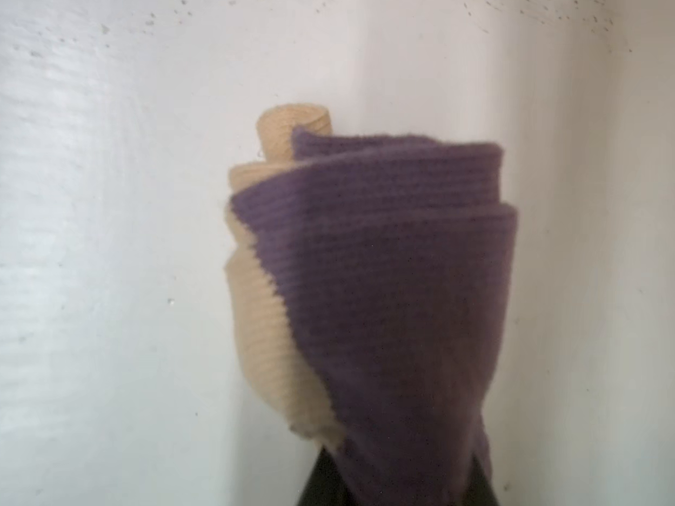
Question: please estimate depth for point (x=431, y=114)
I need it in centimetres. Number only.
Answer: 14.8

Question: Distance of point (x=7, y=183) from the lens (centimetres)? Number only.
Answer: 11.3

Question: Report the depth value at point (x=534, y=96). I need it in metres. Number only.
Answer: 0.164

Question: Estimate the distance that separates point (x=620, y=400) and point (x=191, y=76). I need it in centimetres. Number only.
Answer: 25.9

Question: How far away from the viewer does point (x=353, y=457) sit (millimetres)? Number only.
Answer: 71

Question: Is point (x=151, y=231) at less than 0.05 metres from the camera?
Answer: No

